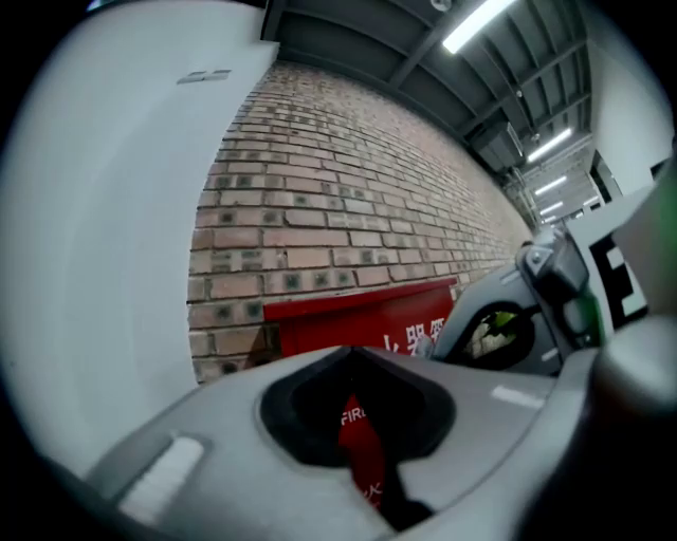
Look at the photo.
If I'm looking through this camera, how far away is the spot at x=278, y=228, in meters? The spot at x=278, y=228 lies at roughly 0.399 meters from the camera.
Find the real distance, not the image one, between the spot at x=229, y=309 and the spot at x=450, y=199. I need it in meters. The straight-line distance between the spot at x=229, y=309 and the spot at x=450, y=199 is 1.226 meters.
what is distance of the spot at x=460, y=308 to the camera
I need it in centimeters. The spot at x=460, y=308 appears at a camera distance of 10.8 centimeters.
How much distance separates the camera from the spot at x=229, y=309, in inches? In this image, the depth of the spot at x=229, y=309 is roughly 12.0 inches.
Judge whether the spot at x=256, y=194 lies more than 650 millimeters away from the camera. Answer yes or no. No
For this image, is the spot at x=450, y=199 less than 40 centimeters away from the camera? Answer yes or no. No
